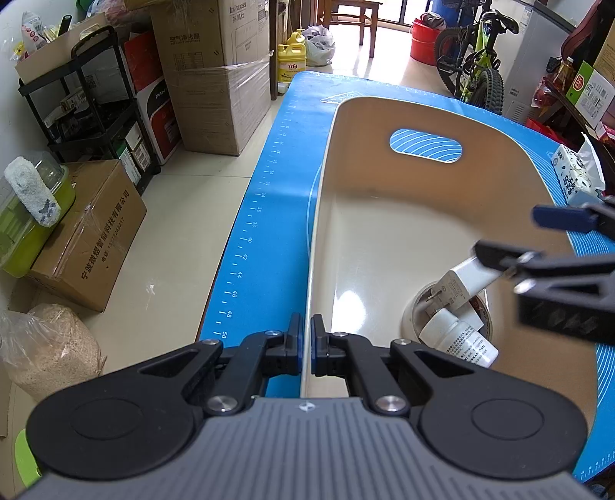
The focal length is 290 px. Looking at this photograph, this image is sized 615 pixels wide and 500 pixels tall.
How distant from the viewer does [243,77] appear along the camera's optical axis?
2.733ft

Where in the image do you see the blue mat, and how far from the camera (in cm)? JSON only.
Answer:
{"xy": [269, 231], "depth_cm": 29.6}

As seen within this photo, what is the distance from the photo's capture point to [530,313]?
9.3 centimetres

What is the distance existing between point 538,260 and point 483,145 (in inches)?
7.61

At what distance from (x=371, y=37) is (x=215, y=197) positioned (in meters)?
1.57

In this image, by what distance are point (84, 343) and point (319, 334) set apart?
2.492 feet

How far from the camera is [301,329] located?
0.12 m

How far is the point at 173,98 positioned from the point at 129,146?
0.747ft

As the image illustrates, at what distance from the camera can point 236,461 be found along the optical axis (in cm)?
4.1

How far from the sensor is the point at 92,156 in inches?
27.62

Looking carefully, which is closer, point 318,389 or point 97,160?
point 318,389

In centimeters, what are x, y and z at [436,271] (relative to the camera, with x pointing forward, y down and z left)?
(27.3, 2.0, -13.1)

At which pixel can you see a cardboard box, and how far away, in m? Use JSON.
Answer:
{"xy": [200, 39], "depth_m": 0.619}

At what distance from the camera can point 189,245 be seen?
31.86 inches

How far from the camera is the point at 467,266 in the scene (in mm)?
199

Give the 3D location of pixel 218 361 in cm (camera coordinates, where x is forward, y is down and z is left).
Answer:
(7.8, 3.3, 2.7)

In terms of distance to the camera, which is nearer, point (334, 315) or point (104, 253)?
point (334, 315)

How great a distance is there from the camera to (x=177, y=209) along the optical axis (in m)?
0.88

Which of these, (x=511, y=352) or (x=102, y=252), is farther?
(x=102, y=252)
